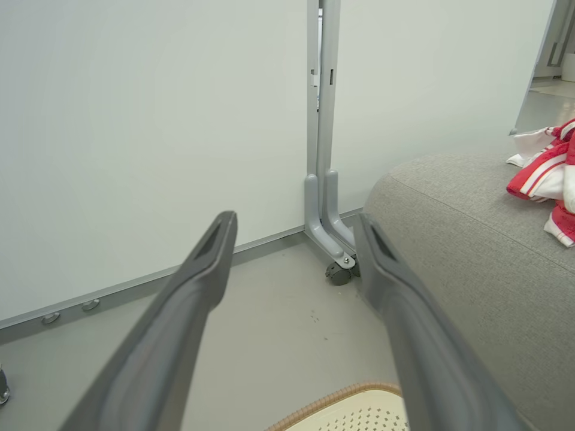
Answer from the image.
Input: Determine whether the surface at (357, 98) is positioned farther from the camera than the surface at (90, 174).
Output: Yep.
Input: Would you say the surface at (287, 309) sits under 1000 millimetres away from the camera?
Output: Yep.
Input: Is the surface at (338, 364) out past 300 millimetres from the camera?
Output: Yep.
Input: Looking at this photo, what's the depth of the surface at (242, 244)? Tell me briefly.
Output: Somewhere near 787 millimetres.
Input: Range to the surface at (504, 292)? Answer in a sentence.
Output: That's 380 millimetres.
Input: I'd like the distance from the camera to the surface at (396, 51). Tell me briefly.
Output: Looks like 748 millimetres.
